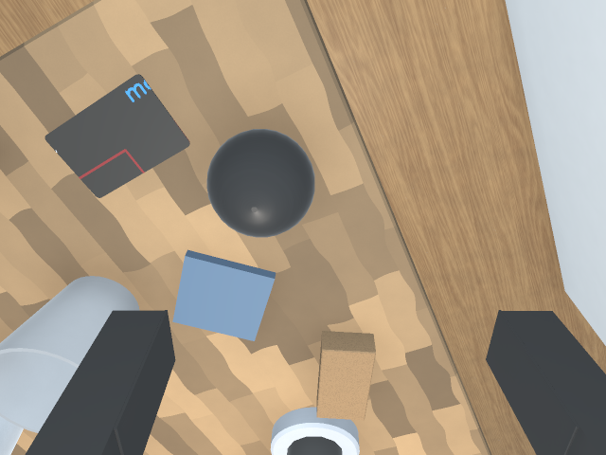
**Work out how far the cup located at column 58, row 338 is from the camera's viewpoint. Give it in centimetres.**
28.5

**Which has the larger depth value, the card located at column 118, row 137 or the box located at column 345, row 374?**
box

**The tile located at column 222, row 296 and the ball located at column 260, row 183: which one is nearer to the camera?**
ball

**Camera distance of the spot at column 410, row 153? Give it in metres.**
1.167

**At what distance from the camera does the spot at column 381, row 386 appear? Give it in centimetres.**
41.2

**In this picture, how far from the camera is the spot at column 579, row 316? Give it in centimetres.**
143.3

